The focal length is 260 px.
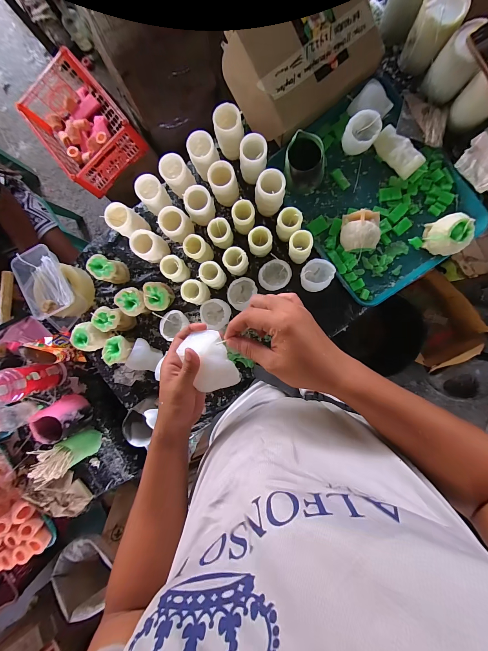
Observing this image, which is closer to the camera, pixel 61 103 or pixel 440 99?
pixel 440 99

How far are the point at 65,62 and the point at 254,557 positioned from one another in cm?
168.7

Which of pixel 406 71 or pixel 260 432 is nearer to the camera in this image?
pixel 260 432

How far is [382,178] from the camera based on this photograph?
24.32 inches

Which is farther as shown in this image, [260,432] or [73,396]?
[73,396]

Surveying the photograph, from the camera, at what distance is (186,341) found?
372 millimetres

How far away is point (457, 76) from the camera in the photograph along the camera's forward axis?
0.526m

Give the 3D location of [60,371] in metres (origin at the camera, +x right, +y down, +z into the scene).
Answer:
(-0.488, 0.121, 0.691)

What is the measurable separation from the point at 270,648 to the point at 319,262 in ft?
1.900

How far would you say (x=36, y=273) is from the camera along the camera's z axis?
2.178 ft

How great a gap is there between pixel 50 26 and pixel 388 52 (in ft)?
5.960

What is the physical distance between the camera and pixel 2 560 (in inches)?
28.05

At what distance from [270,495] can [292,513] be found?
26mm

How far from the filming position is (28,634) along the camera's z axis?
106.2 cm

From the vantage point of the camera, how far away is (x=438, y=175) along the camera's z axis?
0.594 m

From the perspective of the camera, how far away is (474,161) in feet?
1.829

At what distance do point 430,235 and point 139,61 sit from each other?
1108mm

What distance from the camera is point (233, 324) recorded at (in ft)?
1.012

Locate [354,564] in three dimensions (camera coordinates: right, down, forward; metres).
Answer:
(0.071, 0.152, 0.166)

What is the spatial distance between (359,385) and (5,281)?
3.004 ft

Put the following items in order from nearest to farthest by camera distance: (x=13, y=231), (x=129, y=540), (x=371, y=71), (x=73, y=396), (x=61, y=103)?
1. (x=129, y=540)
2. (x=371, y=71)
3. (x=73, y=396)
4. (x=13, y=231)
5. (x=61, y=103)

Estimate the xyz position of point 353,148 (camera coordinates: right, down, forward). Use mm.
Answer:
(243, -394, 579)

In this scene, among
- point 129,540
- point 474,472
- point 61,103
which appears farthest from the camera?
point 61,103
